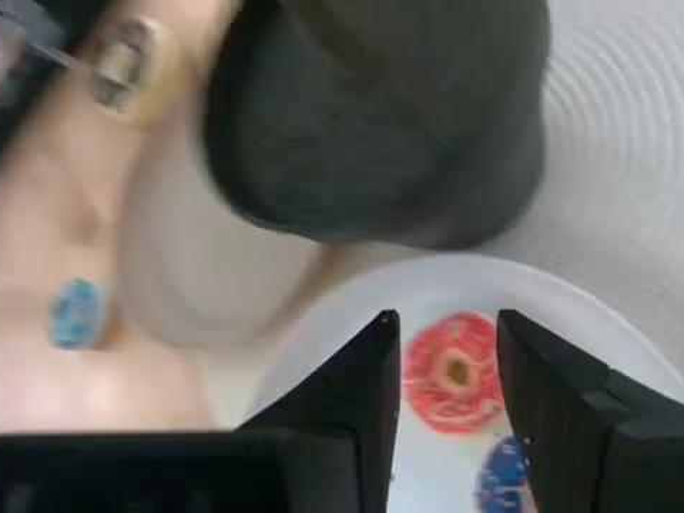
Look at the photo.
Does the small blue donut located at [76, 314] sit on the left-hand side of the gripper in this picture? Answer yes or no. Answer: yes
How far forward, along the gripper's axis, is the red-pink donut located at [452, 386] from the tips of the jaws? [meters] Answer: 0.05 meters
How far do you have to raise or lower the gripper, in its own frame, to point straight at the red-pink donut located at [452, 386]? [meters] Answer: 0.05 meters down
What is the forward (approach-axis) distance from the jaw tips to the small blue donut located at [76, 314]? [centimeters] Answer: 18 centimeters
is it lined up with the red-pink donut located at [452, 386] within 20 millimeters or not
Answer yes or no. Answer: no
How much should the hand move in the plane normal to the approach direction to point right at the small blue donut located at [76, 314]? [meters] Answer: 0.24 meters left, then 0.09 meters down
